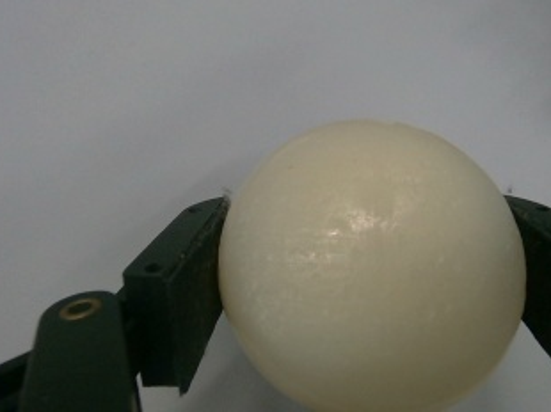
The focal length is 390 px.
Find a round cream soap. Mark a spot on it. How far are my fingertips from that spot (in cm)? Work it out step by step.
Where the fingertips would meet: pixel (358, 221), depth ≈ 11.2 cm
Round cream soap: pixel (372, 258), depth ≈ 6.8 cm
Ahead = object depth - fingertip depth = 6.8 - 11.2 = -4.4 cm
Right of the fingertips ≈ -0.2 cm
Down from the fingertips ≈ 0.4 cm
Total distance = sqrt(ahead^2 + right^2 + down^2) = sqrt((-4.4)^2 + (-0.2)^2 + 0.4^2) = 4.4 cm
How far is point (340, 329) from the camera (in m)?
0.066
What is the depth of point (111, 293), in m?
0.067
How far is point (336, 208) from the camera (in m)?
0.072
